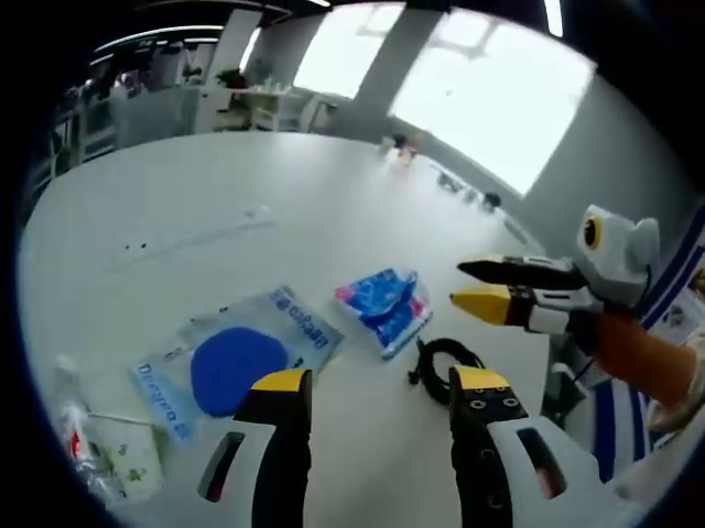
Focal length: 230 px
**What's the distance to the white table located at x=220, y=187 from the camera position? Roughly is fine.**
The distance from the camera to the white table located at x=220, y=187 comes out to 38 cm.

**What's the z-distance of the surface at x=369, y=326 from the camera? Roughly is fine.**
The distance from the camera to the surface at x=369, y=326 is 27 cm.

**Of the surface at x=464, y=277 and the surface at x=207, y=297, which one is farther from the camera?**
Of the two, the surface at x=207, y=297 and the surface at x=464, y=277, the farther is the surface at x=464, y=277.

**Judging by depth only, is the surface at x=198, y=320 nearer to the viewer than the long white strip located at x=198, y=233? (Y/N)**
Y.

